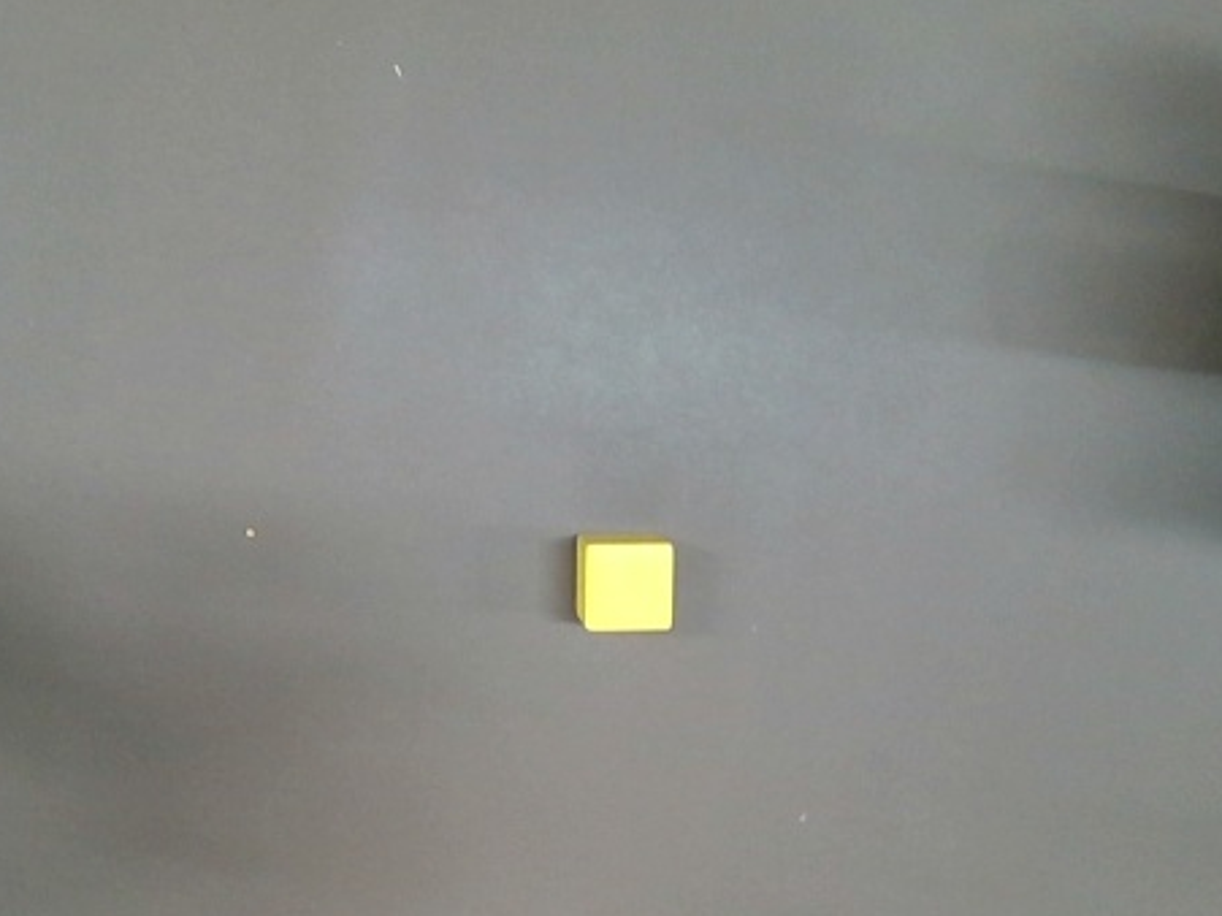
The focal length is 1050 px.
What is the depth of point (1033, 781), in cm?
66.2
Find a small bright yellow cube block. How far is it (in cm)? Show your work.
Pixel: (621, 567)
Opposite edges: (578, 582), (673, 582)
Span in the image = 673 − 578 = 95 px
Real span ≈ 5.3 cm
Distance from the camera = focal length × real span ÷ span in the image = 1050 × 5.3 ÷ 95 = 58.6 cm
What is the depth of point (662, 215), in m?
0.593
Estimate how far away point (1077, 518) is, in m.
0.630
